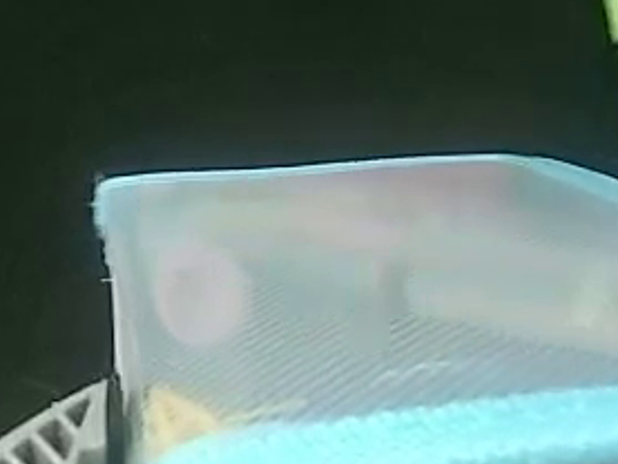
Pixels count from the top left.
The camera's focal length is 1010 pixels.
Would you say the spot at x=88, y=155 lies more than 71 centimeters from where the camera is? No
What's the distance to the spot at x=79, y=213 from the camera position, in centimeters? 31.4
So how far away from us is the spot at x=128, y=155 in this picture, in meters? 0.319
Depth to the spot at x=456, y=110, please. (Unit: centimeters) 33.8
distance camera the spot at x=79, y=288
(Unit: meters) 0.308
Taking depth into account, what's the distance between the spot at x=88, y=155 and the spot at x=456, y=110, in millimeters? 120
